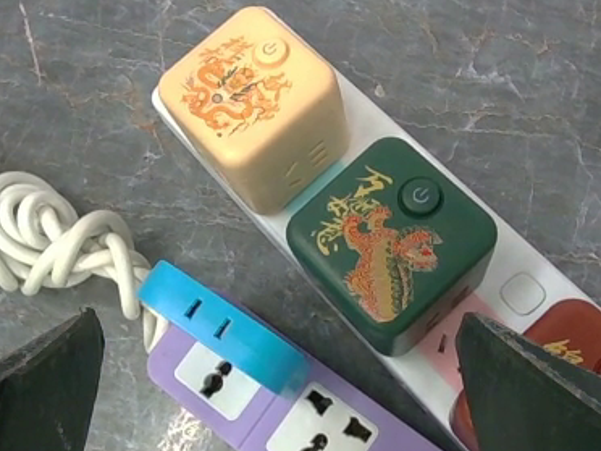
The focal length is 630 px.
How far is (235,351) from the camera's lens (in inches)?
8.13

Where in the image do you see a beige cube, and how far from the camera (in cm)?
(251,97), 24.2 cm

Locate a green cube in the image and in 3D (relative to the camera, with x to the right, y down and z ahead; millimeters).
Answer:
(388,243), at (30, 6, 213)

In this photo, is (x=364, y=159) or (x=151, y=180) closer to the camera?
(x=364, y=159)

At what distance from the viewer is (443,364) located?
0.829 ft

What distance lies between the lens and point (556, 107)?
1.040ft

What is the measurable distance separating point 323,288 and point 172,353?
0.275 ft

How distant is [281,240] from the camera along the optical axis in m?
0.28

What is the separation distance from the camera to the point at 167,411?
294mm

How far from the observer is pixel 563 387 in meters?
0.10

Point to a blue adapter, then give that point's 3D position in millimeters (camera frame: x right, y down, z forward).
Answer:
(218,324), at (-27, 33, 209)

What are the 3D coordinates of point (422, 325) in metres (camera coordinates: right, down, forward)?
(0.043, 0.035, 0.223)

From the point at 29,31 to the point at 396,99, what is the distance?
23.3 cm

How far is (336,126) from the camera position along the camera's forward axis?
0.864 feet

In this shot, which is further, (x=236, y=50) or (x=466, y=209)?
(x=236, y=50)

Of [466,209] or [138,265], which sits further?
[138,265]

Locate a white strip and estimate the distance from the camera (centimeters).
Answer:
(517, 295), 25.8 centimeters

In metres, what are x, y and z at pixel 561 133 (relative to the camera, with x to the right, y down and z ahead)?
(0.128, -0.045, 0.312)

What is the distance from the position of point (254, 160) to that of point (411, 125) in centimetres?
11.8

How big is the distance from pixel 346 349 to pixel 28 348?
189 mm

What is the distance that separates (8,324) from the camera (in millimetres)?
323
